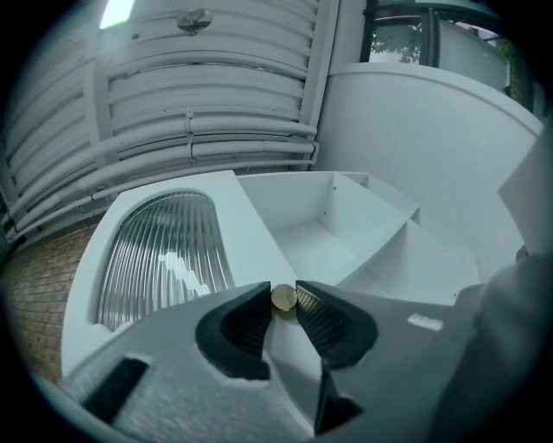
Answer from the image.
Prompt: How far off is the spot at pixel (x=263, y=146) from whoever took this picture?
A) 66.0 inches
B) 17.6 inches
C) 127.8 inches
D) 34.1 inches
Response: D

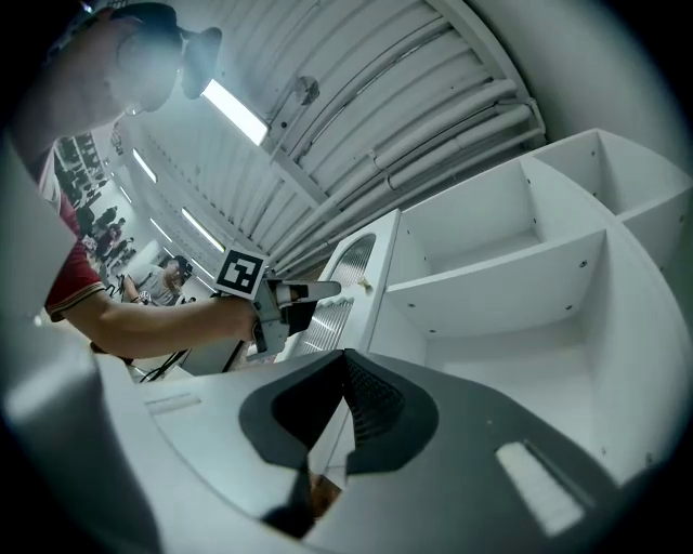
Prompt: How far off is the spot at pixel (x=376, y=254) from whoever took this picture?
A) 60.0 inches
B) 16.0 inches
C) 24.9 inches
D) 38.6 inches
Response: B

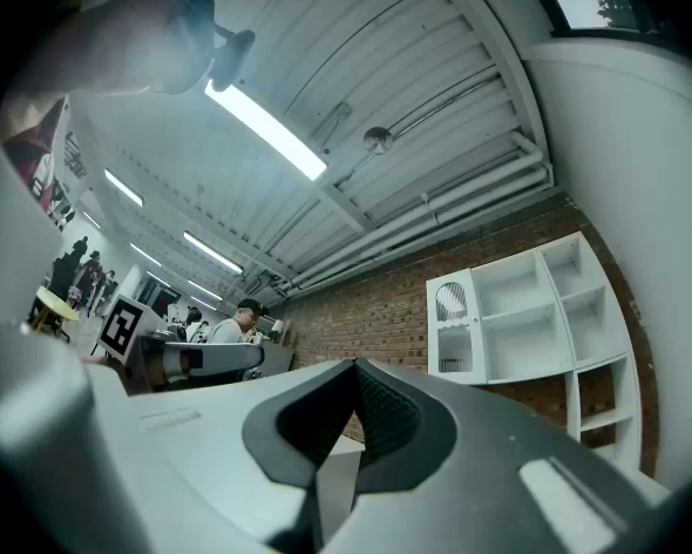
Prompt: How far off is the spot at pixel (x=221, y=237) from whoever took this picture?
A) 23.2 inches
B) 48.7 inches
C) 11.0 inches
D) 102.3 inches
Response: D

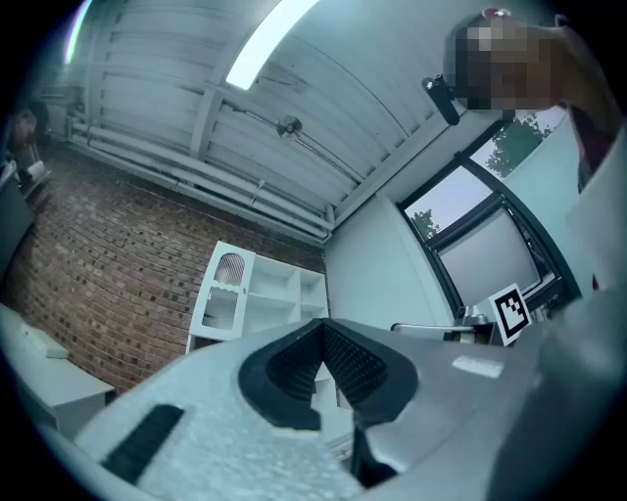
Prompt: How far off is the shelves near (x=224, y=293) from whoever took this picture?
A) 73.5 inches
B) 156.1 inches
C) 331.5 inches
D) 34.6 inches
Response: D

